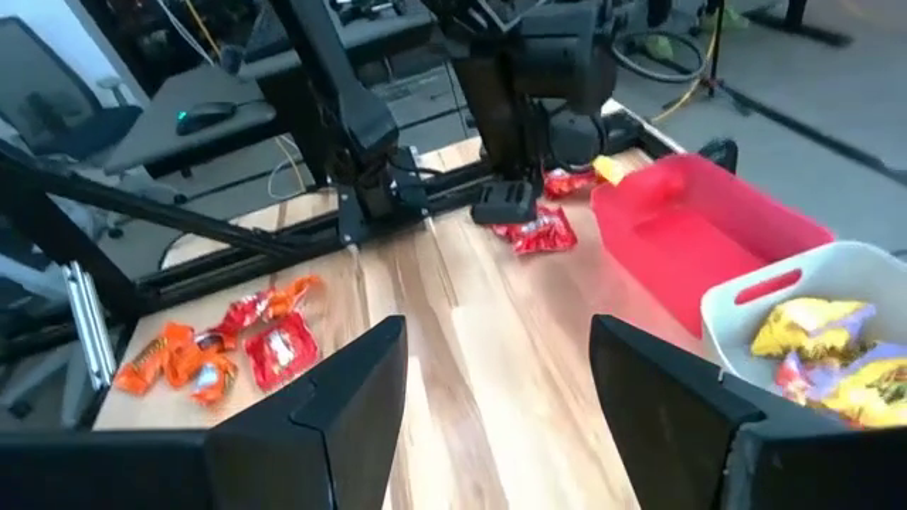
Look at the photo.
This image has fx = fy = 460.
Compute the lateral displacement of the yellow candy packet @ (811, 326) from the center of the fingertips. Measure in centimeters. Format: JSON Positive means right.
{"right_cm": 24.9}
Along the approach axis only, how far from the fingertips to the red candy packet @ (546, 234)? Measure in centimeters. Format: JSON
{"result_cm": 41.5}
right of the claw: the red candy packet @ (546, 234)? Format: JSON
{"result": true}
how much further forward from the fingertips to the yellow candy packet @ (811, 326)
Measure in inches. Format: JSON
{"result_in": 8.0}
